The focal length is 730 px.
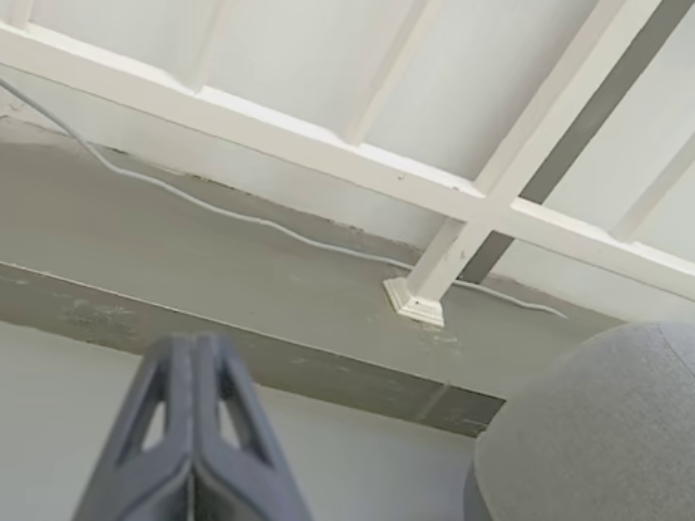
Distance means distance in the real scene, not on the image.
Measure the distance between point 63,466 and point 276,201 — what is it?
58.9 cm

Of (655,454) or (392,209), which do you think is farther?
(392,209)

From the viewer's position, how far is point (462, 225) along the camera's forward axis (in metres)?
0.953

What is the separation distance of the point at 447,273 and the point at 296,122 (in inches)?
11.53

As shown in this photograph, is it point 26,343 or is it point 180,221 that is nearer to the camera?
point 26,343

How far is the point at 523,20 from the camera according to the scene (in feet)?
3.267

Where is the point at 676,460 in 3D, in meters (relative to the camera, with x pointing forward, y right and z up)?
(0.577, 0.232, -0.145)

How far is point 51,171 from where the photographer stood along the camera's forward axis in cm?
85.0

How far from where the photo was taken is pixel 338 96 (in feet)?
3.248

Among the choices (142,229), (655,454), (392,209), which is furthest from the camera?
(392,209)

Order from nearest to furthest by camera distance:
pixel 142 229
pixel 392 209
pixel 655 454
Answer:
pixel 655 454
pixel 142 229
pixel 392 209

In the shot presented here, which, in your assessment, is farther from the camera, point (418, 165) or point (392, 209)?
point (392, 209)

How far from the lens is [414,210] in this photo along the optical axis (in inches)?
45.20

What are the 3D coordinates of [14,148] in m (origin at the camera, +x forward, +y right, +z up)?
(0.854, -0.412, 0.146)

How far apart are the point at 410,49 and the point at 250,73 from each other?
221mm

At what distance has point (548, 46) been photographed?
1.036m

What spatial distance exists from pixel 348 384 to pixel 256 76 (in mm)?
402

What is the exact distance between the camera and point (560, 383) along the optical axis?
2.269 ft

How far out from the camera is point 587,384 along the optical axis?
67.0 centimetres

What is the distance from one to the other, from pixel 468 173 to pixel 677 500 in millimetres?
633

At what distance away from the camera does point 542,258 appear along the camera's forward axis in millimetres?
1251

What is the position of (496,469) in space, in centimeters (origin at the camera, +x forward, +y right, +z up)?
(70.9, 13.5, -19.4)

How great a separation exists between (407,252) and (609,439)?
0.565 m
